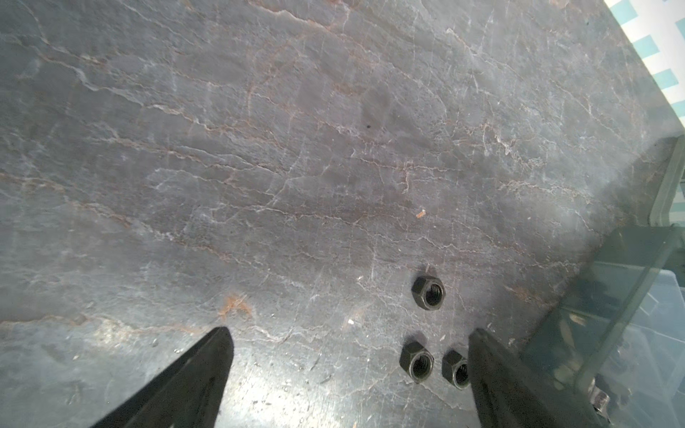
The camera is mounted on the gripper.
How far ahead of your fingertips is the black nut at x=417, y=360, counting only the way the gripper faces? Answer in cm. Roughly 4.7 centimeters ahead of the tips.
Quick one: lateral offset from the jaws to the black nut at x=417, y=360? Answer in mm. I'd say 53 millimeters right.
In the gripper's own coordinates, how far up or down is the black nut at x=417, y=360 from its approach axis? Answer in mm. Go 84 millimeters down.
